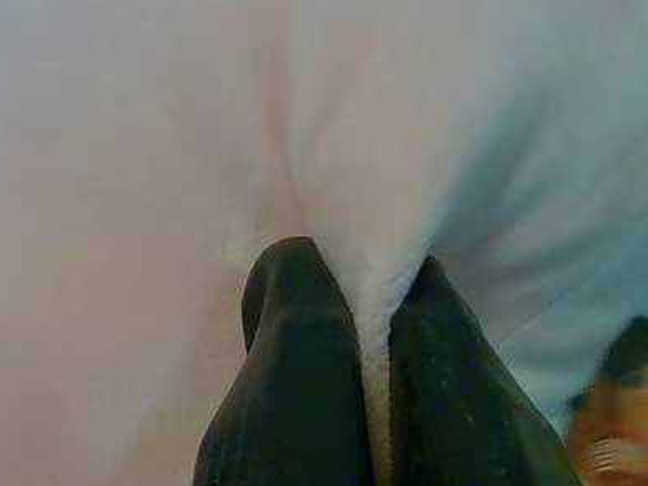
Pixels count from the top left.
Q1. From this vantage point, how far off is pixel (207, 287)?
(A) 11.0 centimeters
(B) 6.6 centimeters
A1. (A) 11.0 centimeters

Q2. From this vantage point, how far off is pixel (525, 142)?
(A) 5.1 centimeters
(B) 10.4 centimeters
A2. (B) 10.4 centimeters

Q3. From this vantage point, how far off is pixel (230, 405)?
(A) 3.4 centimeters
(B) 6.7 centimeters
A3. (B) 6.7 centimeters

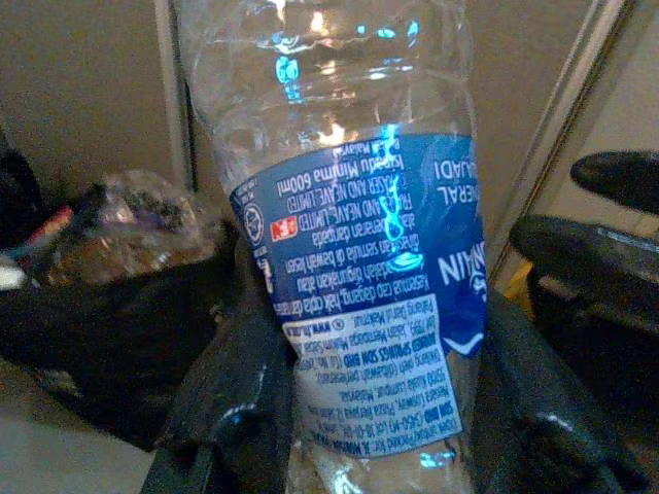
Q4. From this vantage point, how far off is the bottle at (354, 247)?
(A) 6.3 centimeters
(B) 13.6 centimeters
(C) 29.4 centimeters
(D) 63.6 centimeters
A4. (A) 6.3 centimeters

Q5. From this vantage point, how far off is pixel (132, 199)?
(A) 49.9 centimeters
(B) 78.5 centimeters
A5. (B) 78.5 centimeters

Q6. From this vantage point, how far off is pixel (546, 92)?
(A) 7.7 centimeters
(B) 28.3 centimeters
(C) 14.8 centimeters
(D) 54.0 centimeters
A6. (D) 54.0 centimeters

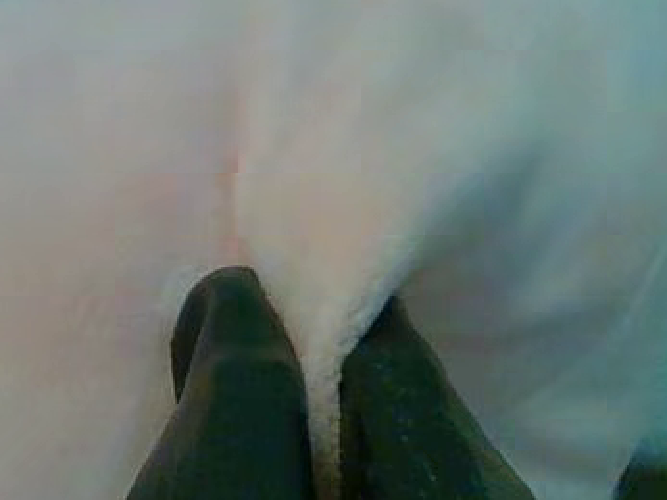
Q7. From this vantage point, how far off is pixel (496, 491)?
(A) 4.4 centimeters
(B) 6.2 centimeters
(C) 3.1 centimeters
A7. (B) 6.2 centimeters

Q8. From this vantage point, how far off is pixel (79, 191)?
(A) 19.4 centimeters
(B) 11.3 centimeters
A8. (B) 11.3 centimeters

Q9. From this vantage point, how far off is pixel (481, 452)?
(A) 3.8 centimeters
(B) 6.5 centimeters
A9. (B) 6.5 centimeters

